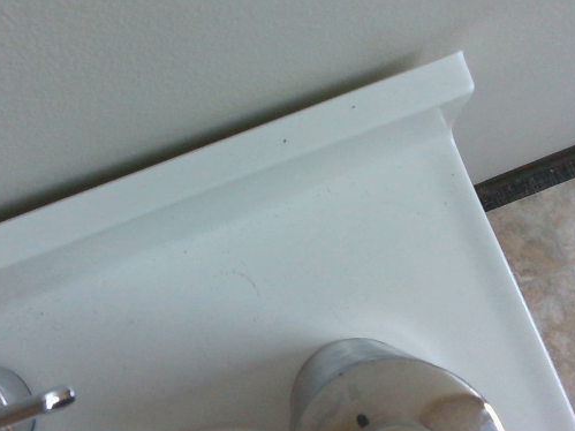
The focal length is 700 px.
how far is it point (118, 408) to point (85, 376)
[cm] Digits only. 2.2
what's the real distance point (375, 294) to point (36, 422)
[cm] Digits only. 17.8
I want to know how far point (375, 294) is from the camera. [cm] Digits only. 35.5
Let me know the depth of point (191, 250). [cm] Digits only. 35.1
